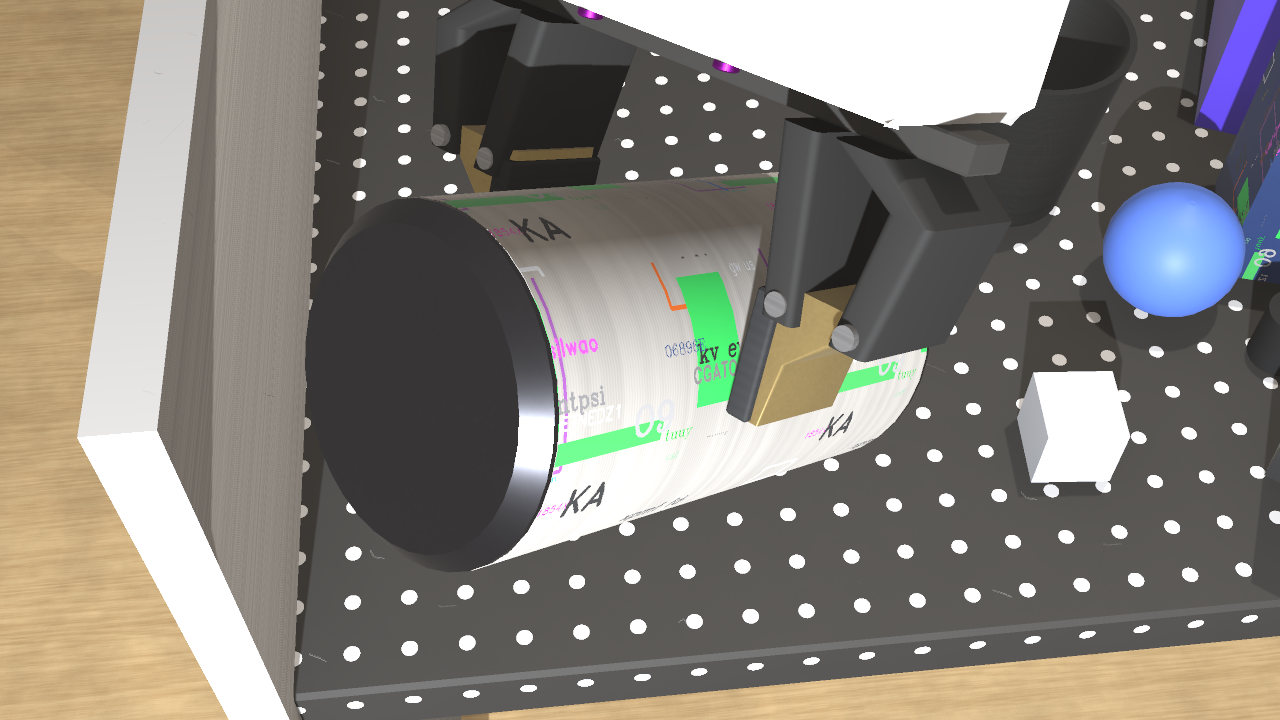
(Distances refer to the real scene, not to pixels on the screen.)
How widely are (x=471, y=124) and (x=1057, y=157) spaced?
38.3 centimetres

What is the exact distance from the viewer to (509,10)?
0.959 feet

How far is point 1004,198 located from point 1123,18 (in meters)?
0.089

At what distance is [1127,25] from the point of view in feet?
2.014

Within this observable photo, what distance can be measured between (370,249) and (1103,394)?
0.391 metres

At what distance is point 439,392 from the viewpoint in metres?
0.248

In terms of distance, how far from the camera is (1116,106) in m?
0.715

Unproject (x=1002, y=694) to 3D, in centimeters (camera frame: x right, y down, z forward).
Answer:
(32.3, 29.8, 130.8)

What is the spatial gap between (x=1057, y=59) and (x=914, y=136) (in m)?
0.447

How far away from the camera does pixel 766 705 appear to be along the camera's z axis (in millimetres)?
1302

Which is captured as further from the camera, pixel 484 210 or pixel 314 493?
pixel 314 493

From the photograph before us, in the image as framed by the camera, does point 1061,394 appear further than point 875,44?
Yes

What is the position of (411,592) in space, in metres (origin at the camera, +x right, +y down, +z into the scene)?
(-0.086, 0.088, 0.554)

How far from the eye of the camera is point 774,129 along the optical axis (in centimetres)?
70.5

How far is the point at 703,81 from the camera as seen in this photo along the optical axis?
726 millimetres

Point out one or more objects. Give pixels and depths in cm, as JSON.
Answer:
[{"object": "can", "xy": [556, 364], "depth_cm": 23.5}]

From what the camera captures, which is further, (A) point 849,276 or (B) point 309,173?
(B) point 309,173

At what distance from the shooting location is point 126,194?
16.77 inches
